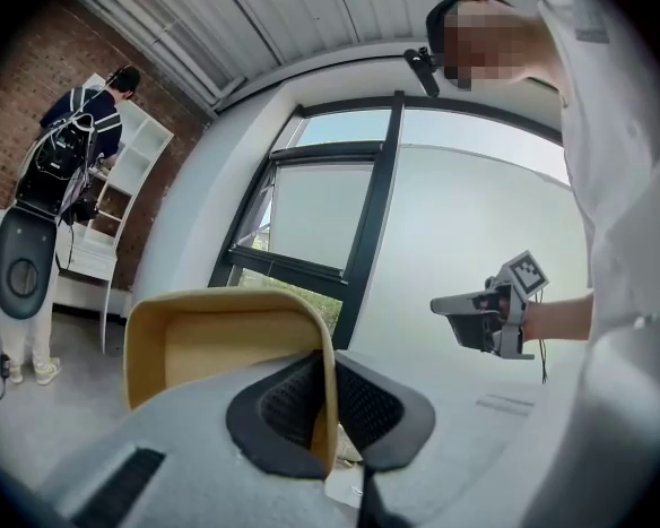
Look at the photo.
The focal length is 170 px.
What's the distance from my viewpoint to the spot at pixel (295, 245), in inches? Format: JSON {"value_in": 43.8}
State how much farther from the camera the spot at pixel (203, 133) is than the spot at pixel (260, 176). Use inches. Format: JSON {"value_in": 11.9}
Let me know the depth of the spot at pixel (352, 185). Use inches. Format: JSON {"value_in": 40.8}
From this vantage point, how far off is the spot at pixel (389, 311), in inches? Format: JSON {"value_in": 29.0}
